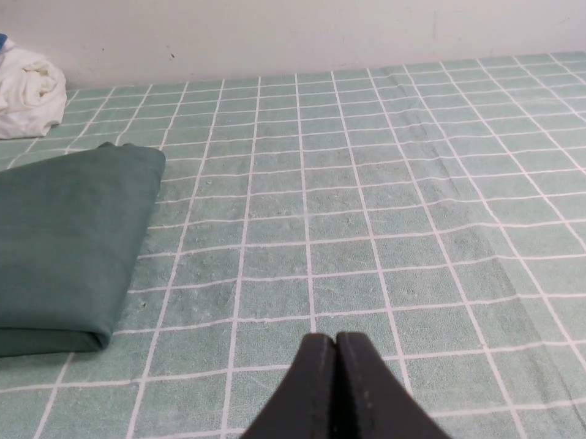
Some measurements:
Checking the spot at pixel <224, 220> against the spot at pixel <480, 76>, the farther from the camera turns out to be the spot at pixel <480, 76>.
The distance between the lens and the spot at pixel <241, 21> is 723 millimeters.
In camera coordinates, the spot at pixel <8, 47> has a depth of 697 millimeters.
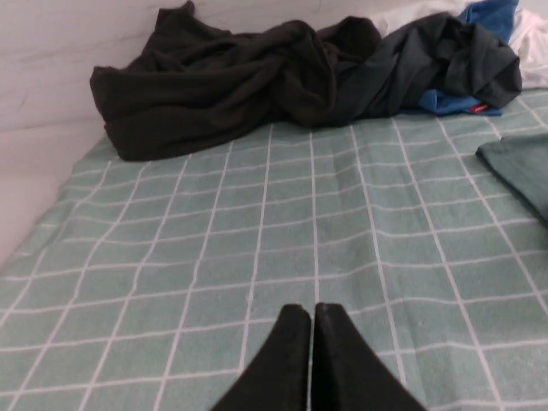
Checking the spot at pixel <329, 30> against the spot at pixel <441, 190>, the farther from the camera turns out to be the spot at pixel <329, 30>.
The distance between the lens and the spot at pixel <120, 289> is 404 millimeters.
In camera coordinates, the spot at pixel <194, 18> has a depth of 710 millimeters.
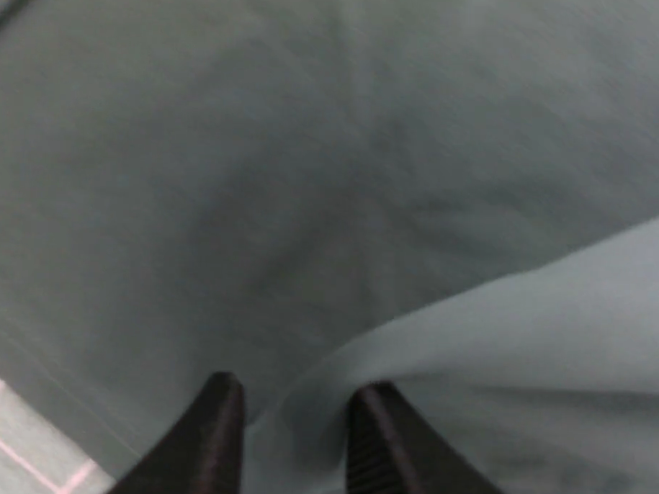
Checking the spot at pixel <518, 169> against the spot at pixel <217, 436>, the farther from the camera turns out to be the spot at pixel <518, 169>.
The distance between the lens and the spot at pixel <509, 436> is 147 millimeters.
In camera coordinates, the spot at pixel <423, 66> has a depth of 162 millimeters.
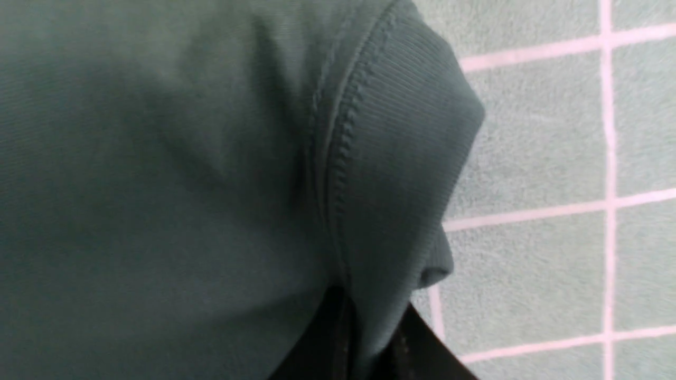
Checking the spot at pixel <507, 237> against the spot at pixel <381, 21>, the farther from the camera turns out to be the spot at pixel <507, 237>.
The distance between the lens and the spot at pixel <301, 352> is 83 millimeters.
In camera coordinates, the spot at pixel <100, 277> has a depth of 122 millimeters.
